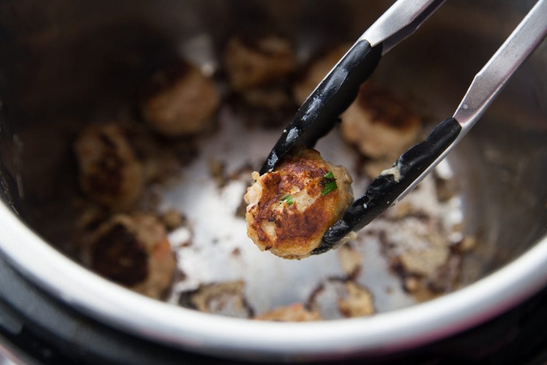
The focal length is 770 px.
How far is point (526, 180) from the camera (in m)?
0.41
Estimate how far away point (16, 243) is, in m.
0.29
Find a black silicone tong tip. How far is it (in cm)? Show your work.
Location: (391, 184)
Opposite edges: (313, 254), (458, 122)
Size in pixels = √((458 - 313)² + (254 - 122)²) = 196 px
Real size ≈ 7.2 cm
Depth = focal length × real size / size in pixels = 770 × 7.2 / 196 = 28.3 cm
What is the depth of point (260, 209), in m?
0.30
